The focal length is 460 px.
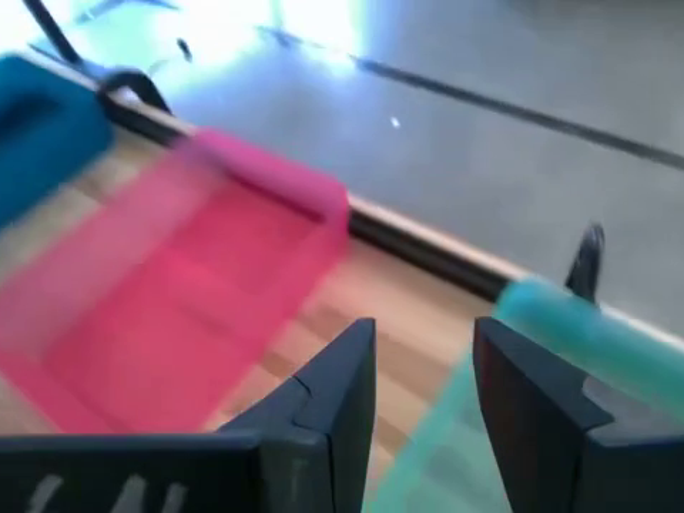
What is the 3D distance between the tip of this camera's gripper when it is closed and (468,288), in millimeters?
296

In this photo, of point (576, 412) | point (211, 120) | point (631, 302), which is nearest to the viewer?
point (576, 412)

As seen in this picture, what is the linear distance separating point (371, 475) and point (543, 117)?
6.164 ft

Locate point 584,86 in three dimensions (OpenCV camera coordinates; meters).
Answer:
(1.065, -0.748, 1.937)

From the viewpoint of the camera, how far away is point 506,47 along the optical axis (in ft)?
7.224

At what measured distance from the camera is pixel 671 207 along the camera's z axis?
1.472 meters

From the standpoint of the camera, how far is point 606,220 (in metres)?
1.483

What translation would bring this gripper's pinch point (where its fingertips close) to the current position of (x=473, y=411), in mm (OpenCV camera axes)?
(75, 93, 220)

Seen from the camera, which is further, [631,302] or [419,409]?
[631,302]

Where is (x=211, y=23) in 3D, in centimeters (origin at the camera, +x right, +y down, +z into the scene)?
(-75.3, -135.8, 277.5)

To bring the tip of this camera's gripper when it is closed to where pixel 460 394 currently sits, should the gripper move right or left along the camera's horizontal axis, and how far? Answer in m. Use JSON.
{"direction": "right", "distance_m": 0.065}

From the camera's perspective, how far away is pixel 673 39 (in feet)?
6.684

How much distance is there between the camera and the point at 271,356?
0.383 m

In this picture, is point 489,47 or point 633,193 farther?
point 489,47

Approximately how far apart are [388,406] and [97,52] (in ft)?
9.864

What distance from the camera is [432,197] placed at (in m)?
1.665

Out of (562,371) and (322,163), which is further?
(322,163)

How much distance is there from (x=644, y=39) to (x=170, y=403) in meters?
2.587

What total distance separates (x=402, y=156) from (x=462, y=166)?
241 mm

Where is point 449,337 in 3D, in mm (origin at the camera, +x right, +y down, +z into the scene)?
(87, 65, 367)

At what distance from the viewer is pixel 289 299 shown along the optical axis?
38.0 cm

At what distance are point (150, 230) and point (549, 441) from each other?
46.0cm

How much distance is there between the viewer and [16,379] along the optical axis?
34.4cm

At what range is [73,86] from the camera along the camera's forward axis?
0.559 m

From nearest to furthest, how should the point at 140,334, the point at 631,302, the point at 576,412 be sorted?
the point at 576,412 < the point at 140,334 < the point at 631,302

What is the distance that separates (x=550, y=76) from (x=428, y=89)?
55.6cm

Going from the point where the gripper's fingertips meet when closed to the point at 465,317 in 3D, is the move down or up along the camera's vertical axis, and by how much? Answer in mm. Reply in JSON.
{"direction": "down", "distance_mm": 31}
